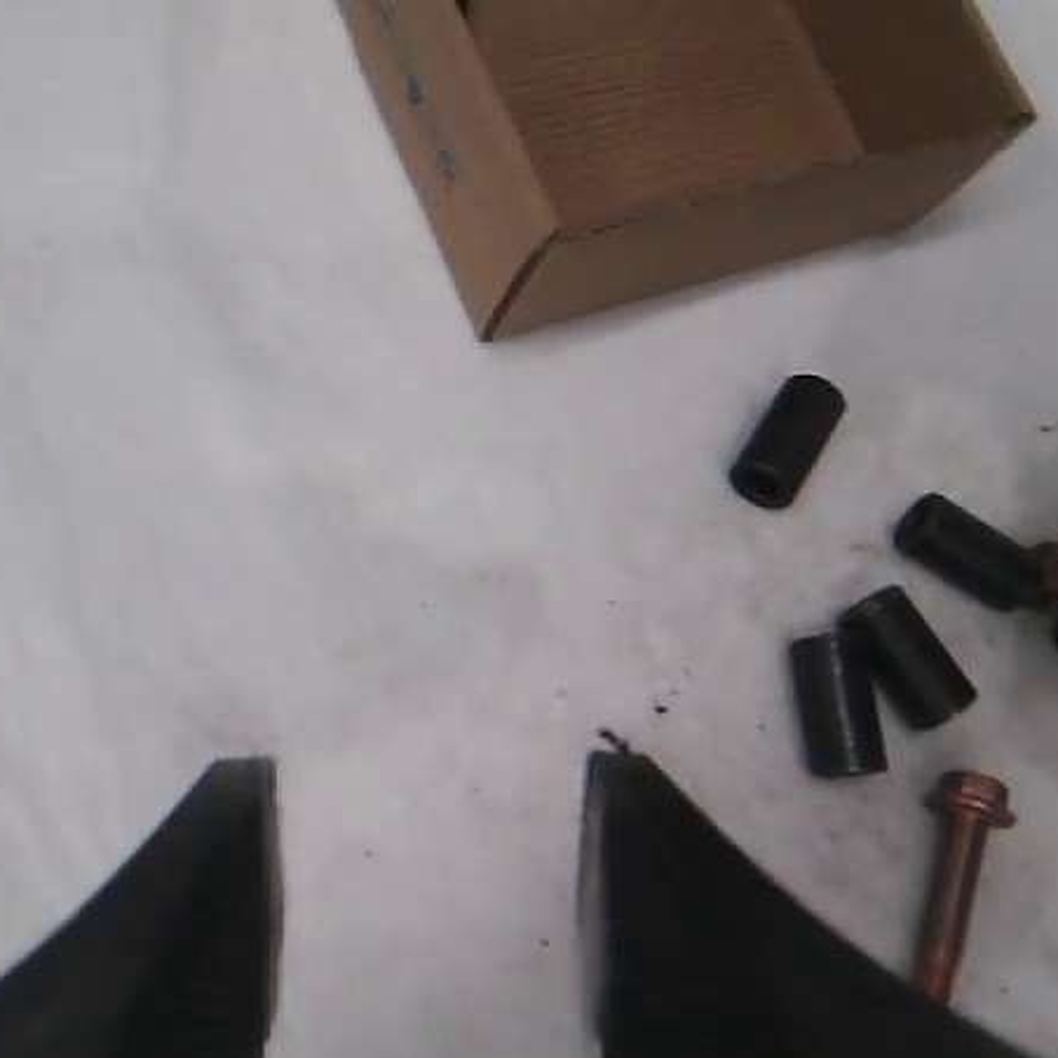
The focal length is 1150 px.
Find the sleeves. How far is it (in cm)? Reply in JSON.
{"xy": [787, 437], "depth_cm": 30.0}
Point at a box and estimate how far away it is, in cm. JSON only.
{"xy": [524, 261], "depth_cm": 27.0}
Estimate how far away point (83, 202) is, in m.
0.290
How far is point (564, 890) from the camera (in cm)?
26.3
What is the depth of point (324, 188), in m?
0.308
